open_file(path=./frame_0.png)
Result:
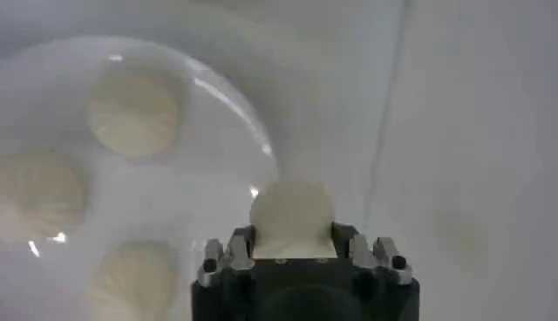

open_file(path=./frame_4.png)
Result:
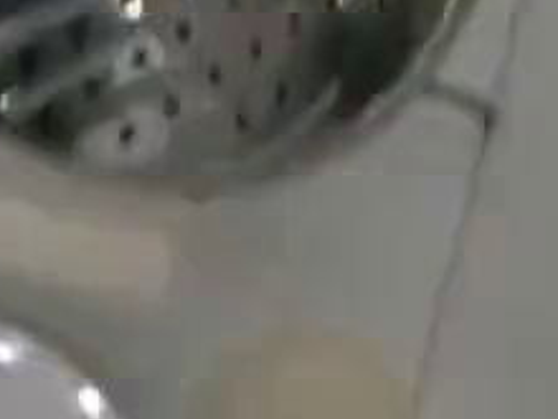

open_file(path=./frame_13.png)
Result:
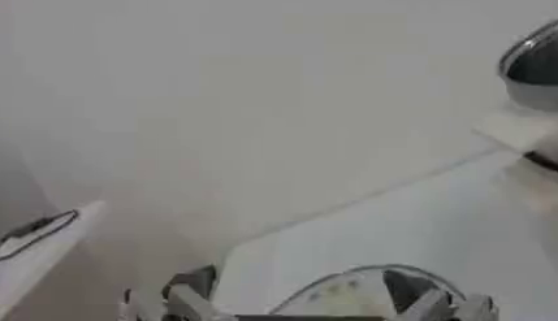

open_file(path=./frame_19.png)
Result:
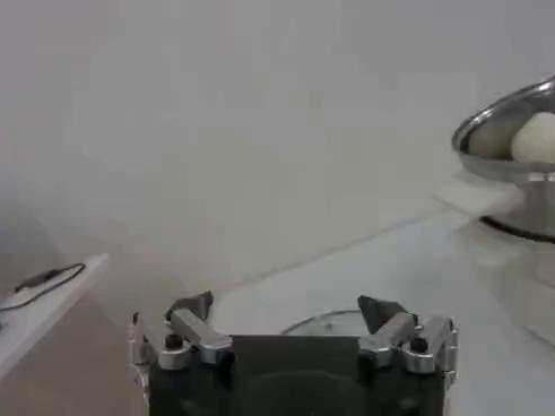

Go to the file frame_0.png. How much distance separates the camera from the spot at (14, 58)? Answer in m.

0.231 metres.

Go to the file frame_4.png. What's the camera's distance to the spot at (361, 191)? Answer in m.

0.566 metres.

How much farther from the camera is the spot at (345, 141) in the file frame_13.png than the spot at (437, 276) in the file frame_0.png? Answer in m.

0.434 metres.

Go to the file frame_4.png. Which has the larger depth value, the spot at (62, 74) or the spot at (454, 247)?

The spot at (454, 247).

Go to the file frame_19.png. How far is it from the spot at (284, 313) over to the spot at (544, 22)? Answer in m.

0.648 metres.

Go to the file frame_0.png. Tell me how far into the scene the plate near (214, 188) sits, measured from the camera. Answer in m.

0.319 metres.

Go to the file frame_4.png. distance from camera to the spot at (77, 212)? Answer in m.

0.477 metres.

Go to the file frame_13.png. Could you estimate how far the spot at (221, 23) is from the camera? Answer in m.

0.692 metres.

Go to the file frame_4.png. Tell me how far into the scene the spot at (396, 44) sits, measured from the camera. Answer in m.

0.342 metres.

